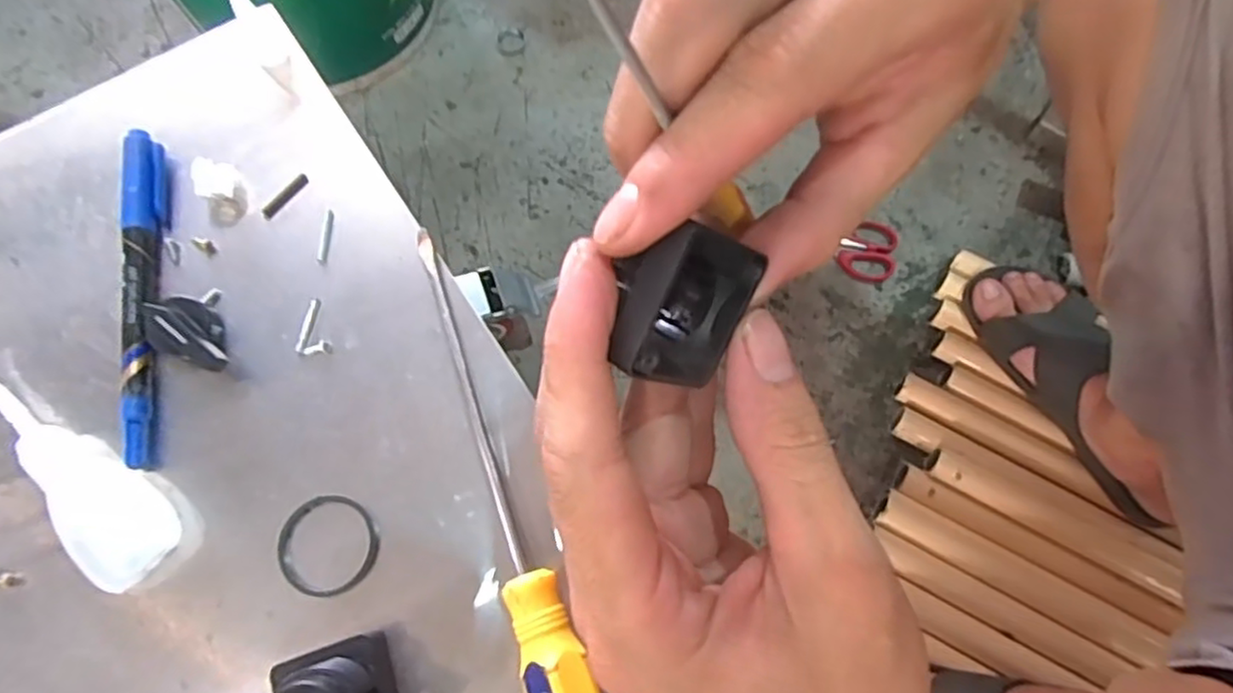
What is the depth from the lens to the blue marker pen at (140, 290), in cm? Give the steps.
Opposite edges: (144, 130), (144, 470)
Actual span parallel to the image plane ≈ 13.3 cm
Apparent span = 470 - 130 = 340 px
Focal length ≈ 680 px
Depth = focal length × actual span / apparent span = 680 × 13.3 / 340 = 26.6 cm
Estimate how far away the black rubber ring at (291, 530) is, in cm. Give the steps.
Opposite edges: (276, 546), (380, 546)
Actual span parallel to the image plane ≈ 3.7 cm
Apparent span = 380 - 276 = 104 px
Depth = focal length × actual span / apparent span = 680 × 3.7 / 104 = 24.2 cm
